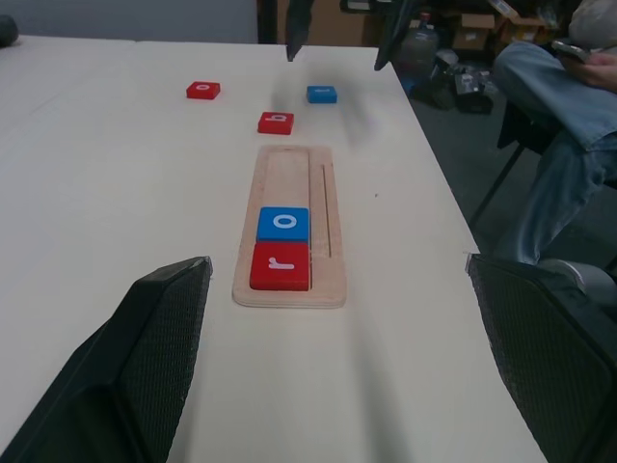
Question: Depth-wise, which is further back, pixel x=381, y=285 or pixel x=324, y=86?
Answer: Pixel x=324, y=86

Question: How much distance lies between pixel x=324, y=86 and pixel x=547, y=133, point to point?
Answer: 857 mm

Question: How far off is pixel x=254, y=369 from whoever took this picture?
Answer: 159 mm

Question: What's the range from the camera to pixel x=211, y=101?
Answer: 374 mm

Question: Depth-wise, pixel x=340, y=121 or pixel x=559, y=370: which comes first?
Answer: Pixel x=559, y=370

Question: Let me know the depth of pixel x=547, y=133.
Answer: 981 mm

Question: What is the Euclidean distance between pixel x=559, y=370 and pixel x=254, y=369?
Answer: 119 mm

Question: I'm wondering how far pixel x=381, y=285 is from pixel x=340, y=121.
Answer: 203 mm

